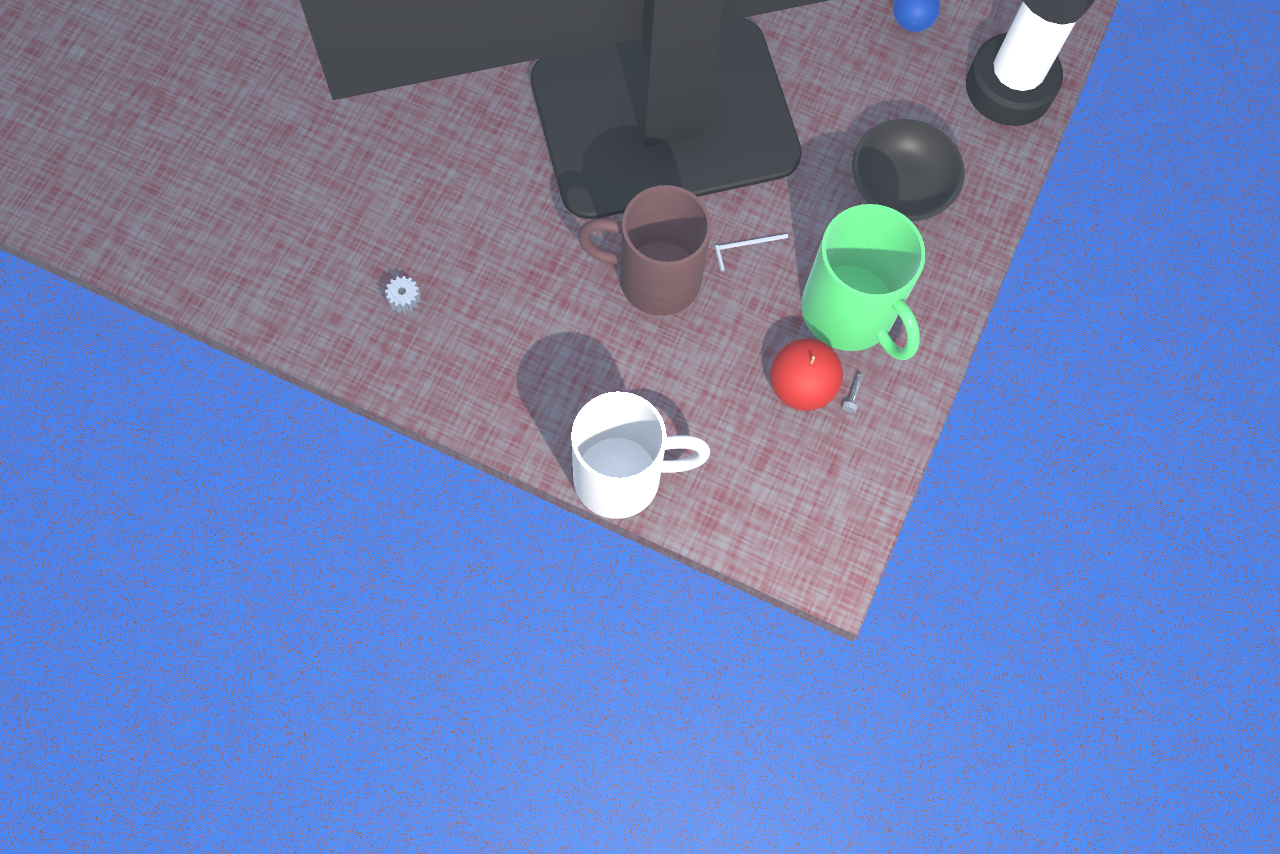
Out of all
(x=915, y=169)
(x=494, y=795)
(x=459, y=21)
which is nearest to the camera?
(x=459, y=21)

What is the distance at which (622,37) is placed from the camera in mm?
1076

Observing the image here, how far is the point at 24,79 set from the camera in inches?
47.52

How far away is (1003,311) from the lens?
200.1 cm

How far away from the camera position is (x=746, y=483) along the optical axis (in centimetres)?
110.8

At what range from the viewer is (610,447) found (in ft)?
3.640

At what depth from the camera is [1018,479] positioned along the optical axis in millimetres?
1917

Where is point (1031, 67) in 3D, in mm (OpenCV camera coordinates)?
(340, -312, 1165)

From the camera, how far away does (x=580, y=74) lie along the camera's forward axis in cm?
121.7

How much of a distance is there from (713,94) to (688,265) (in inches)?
8.90

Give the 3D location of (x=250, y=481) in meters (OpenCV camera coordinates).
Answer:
(-0.545, 0.076, 1.878)

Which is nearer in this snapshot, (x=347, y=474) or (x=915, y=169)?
(x=915, y=169)

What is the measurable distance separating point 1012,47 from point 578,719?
1.035 m

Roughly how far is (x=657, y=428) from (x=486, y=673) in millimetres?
870

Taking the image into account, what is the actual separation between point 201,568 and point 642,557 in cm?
60.4

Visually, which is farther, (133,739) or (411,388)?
(133,739)

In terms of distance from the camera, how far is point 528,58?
1070 millimetres
